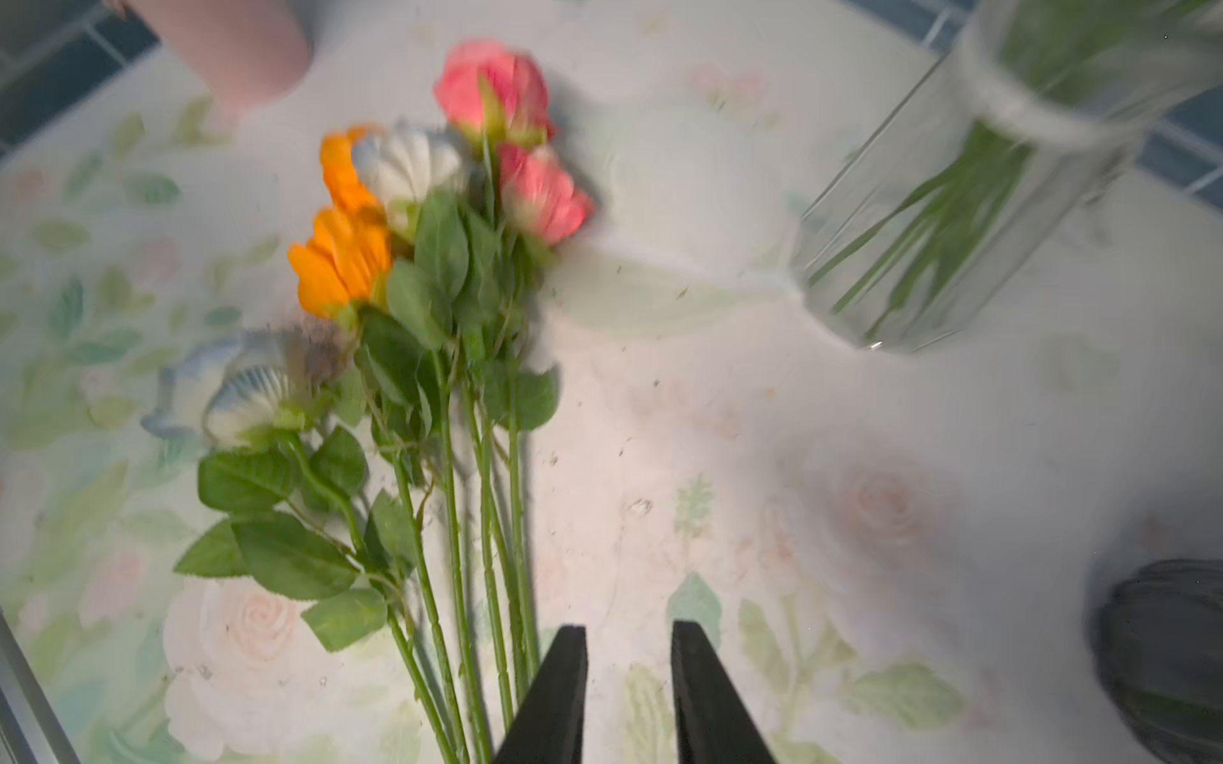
Is the pink tulip located at column 545, row 202's width bigger than 10 cm? (Y/N) N
What is the direct line distance between the thin green rose stem located at column 443, row 377 and the pink tulip located at column 545, row 202 in cm? 11.8 cm
